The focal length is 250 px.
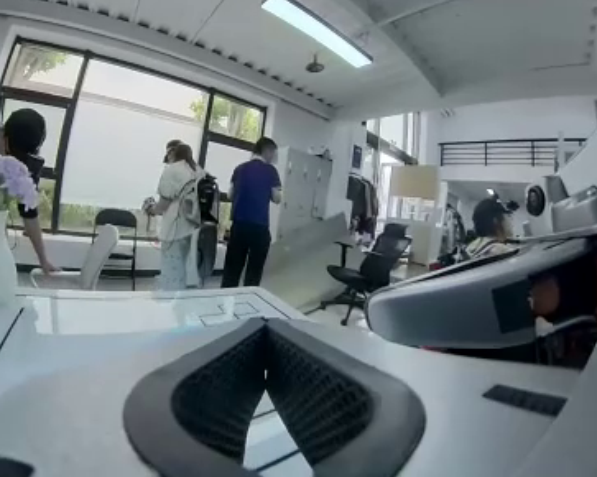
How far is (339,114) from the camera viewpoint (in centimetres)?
402.2

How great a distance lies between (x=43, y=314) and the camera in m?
0.361

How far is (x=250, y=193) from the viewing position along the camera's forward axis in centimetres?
202.0

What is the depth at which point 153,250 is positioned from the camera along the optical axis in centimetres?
268.2

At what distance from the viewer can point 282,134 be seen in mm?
3613

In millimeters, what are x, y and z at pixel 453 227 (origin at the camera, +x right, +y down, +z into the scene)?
(4717, -203, 7166)

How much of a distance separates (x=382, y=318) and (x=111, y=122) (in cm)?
341.2

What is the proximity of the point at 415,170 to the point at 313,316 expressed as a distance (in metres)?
3.654

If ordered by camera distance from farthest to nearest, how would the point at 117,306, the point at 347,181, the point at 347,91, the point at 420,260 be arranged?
the point at 420,260 → the point at 347,181 → the point at 347,91 → the point at 117,306

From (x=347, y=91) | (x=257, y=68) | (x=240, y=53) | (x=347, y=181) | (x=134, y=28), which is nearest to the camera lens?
(x=134, y=28)

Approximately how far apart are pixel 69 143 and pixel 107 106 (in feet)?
2.140

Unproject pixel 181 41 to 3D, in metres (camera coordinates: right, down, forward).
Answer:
(-1.357, -2.334, 2.188)

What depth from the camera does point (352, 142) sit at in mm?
4797

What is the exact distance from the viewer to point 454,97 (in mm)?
2652

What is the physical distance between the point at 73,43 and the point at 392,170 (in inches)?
223.53

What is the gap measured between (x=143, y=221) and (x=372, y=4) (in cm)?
345.3

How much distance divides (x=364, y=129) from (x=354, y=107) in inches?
51.81

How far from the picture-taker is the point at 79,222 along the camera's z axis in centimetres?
227.4

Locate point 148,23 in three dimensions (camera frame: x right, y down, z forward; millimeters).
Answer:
(-1621, -2357, 1814)

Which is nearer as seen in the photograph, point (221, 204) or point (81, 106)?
point (81, 106)

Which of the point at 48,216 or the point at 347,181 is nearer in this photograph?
the point at 48,216

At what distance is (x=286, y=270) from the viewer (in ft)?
10.139

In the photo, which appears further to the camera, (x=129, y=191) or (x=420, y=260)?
(x=420, y=260)
